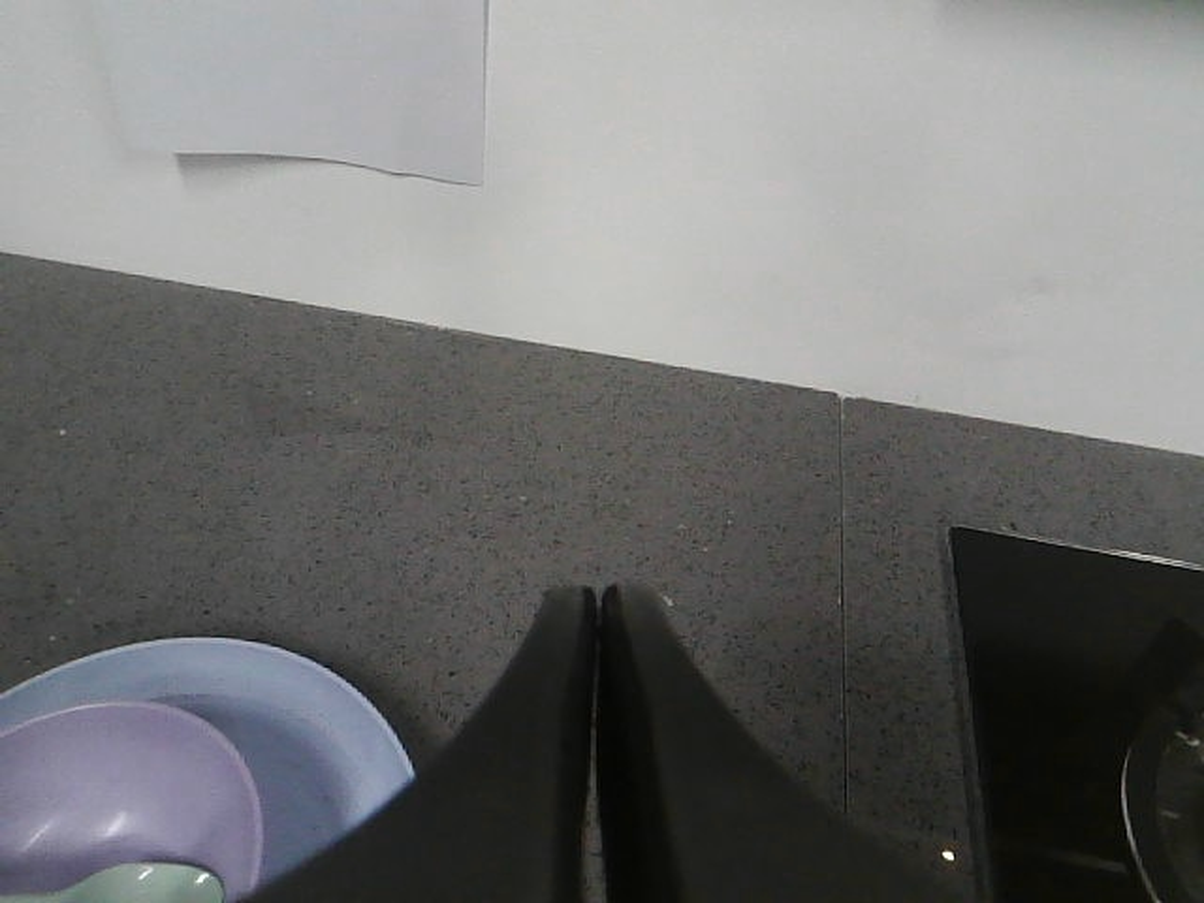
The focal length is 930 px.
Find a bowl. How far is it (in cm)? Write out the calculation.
Position in the image: (119, 781)
Edges: (130, 860), (133, 704)
Apparent size = sqrt((133 - 130)^2 + (860 - 704)^2) = 156 px
Real size: about 6.3 cm
Distance = focal length * real size / apparent size = 930 * 6.3 / 156 = 37.6 cm
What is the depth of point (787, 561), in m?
0.50
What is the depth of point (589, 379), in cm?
59.7
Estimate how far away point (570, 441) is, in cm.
55.5
